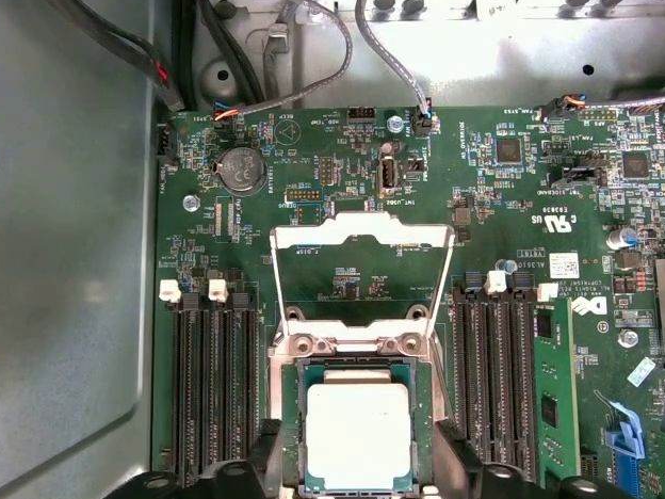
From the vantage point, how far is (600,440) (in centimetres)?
18.2

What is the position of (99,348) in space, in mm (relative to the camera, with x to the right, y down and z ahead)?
(-84, 36, 150)

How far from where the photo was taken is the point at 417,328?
179mm

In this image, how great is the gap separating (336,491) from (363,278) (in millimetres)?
90

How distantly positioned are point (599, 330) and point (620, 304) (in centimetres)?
1.5

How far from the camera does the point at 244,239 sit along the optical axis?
0.631 ft

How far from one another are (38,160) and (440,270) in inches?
6.08

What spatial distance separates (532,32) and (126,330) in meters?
0.24

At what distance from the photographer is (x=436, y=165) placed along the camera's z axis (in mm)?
195

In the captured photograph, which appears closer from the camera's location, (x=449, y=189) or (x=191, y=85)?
(x=449, y=189)

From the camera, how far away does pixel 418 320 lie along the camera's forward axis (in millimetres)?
177

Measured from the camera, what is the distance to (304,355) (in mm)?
180

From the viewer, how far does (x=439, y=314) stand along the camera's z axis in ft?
0.62

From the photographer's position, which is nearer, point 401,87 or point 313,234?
point 313,234

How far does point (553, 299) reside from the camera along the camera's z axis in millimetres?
167

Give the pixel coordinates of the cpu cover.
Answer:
(361, 223)

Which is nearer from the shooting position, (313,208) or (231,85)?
(313,208)

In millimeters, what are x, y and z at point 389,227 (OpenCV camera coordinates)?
(18, -7, 137)
